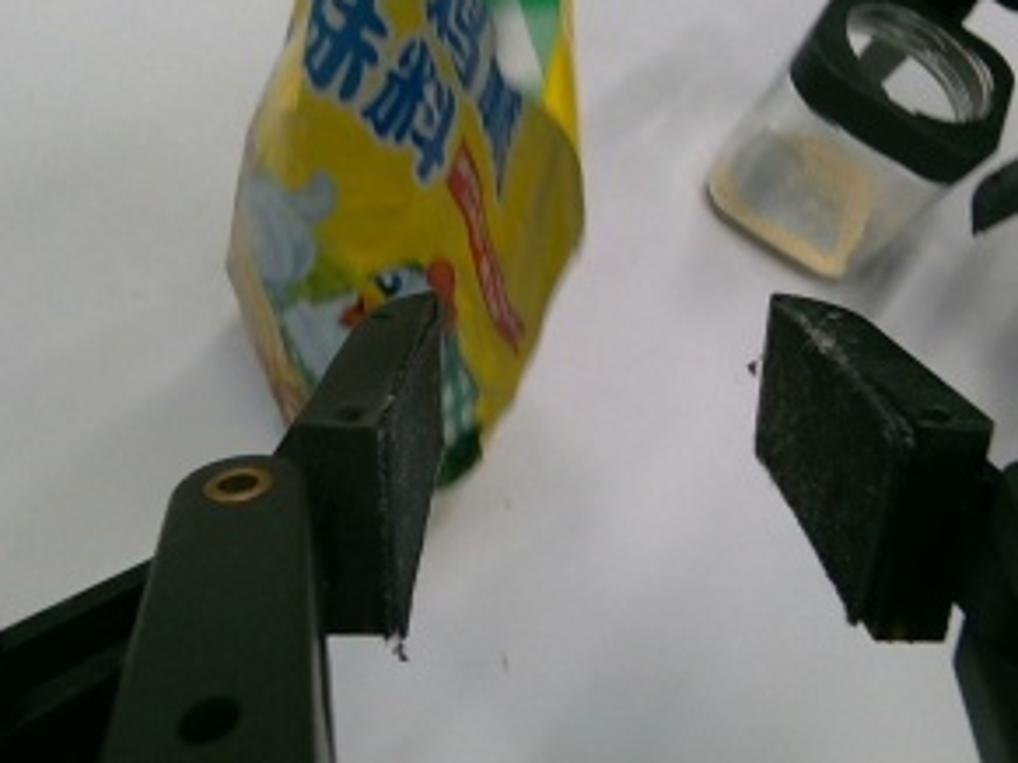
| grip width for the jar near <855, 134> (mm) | 68 |
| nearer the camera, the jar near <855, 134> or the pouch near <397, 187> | pouch |
